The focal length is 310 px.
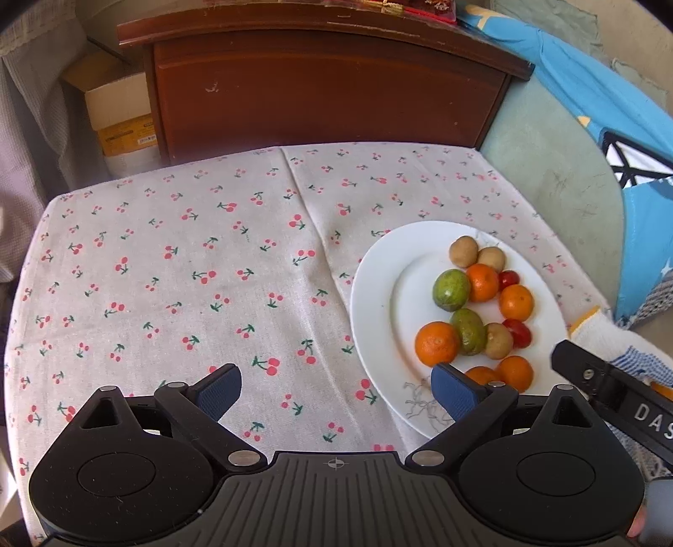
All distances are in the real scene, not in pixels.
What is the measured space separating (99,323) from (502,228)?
0.400m

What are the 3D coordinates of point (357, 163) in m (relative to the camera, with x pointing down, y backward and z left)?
(-0.142, -0.329, -0.022)

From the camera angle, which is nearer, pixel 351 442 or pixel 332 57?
pixel 351 442

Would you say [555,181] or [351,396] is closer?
[351,396]

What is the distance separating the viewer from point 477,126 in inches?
15.14

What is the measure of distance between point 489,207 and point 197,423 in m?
0.367

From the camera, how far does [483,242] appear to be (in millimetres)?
276

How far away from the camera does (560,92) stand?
0.256 meters

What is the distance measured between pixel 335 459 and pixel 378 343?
0.148 metres

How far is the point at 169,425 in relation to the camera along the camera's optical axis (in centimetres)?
8.1

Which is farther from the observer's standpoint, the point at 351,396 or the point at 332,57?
the point at 332,57

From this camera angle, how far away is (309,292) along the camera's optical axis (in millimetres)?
227

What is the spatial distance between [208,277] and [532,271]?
295 millimetres

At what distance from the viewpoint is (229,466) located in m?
0.057

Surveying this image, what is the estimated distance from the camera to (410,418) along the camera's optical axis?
17.9cm

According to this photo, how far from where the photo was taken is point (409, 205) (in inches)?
12.07

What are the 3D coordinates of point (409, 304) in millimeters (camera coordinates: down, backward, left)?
(10, -237, -55)

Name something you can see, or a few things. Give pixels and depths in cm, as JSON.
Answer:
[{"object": "white oval plate", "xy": [378, 294], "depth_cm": 23.0}, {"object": "brown wooden cabinet", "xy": [319, 84], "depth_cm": 29.2}]
